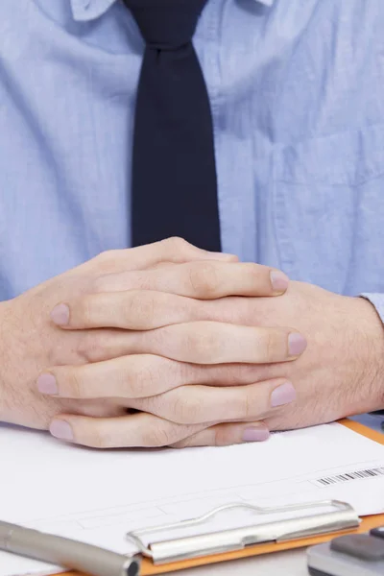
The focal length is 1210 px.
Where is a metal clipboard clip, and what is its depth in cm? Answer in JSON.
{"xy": [245, 533], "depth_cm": 61.6}
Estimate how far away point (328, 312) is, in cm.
87.4
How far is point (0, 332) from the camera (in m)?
0.877
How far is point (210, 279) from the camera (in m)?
0.816
